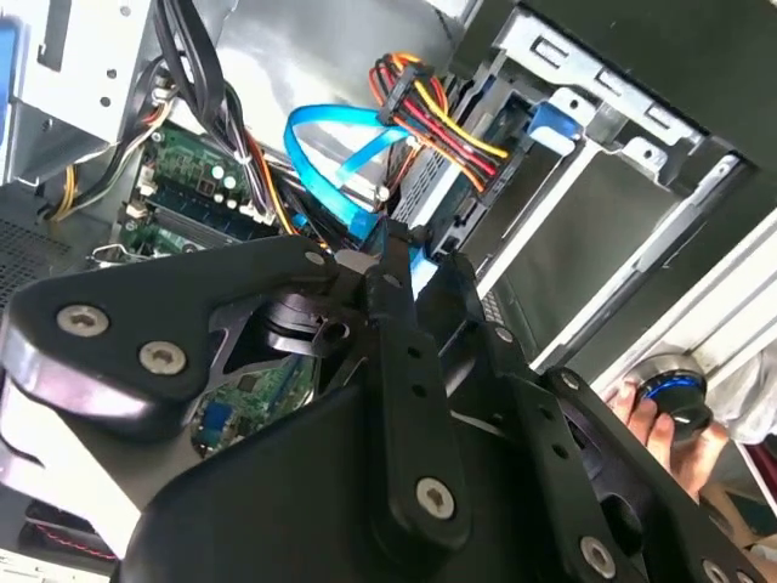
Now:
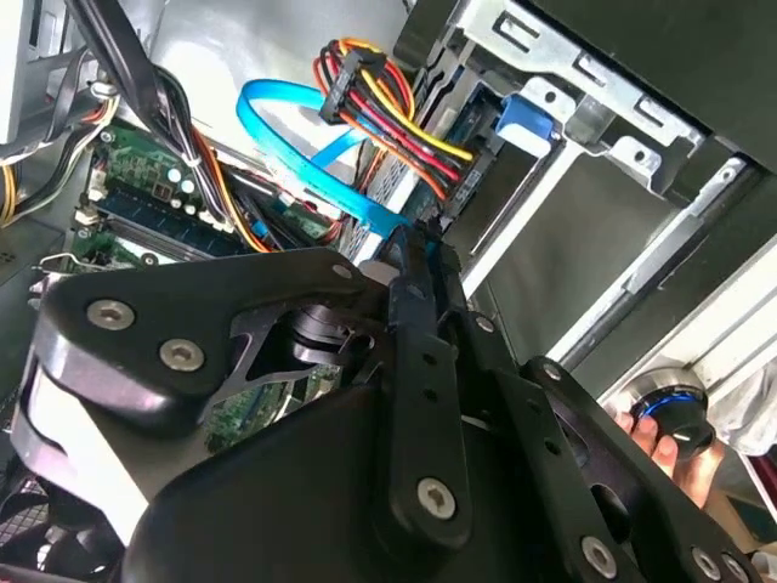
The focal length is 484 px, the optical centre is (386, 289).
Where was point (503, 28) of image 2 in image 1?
[538, 49]
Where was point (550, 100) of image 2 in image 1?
[574, 106]
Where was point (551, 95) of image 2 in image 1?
[575, 102]
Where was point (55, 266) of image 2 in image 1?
[104, 256]
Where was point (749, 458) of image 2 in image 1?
[746, 447]
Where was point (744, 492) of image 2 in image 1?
[743, 487]
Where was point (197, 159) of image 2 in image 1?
[248, 157]
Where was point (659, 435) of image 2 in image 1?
[658, 413]
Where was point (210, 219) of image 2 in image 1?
[252, 212]
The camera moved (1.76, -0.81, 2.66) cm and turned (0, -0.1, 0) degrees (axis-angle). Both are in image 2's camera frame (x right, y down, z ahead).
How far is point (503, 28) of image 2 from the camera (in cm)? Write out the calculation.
In image 1: (538, 49)
Lens distortion: small
Without the rotation = (538, 49) rotated by (0, 0.1, 0) degrees = (539, 49)
Shift in x = 539 - 503 = 36 px
Pixels from centre = 539 - 386 = 153 px
Depth = (focal length × move right - pixels from centre × move ahead) / shift = (484 × 1.76 - 153 × 2.66) / 36 = (851.84 - 406.98) / 36 = 444.86 / 36 = 12.4 cm
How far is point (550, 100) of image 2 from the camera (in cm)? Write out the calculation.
In image 1: (574, 106)
Lens distortion: small
Without the rotation = (574, 106) rotated by (0, 0.1, 0) degrees = (575, 106)
Shift in x = 575 - 550 = 25 px
Pixels from centre = 575 - 386 = 189 px
Depth = (focal length × move right - pixels from centre × move ahead) / shift = (484 × 1.76 - 189 × 2.66) / 25 = (851.84 - 502.74) / 25 = 349.1 / 25 = 14.0 cm
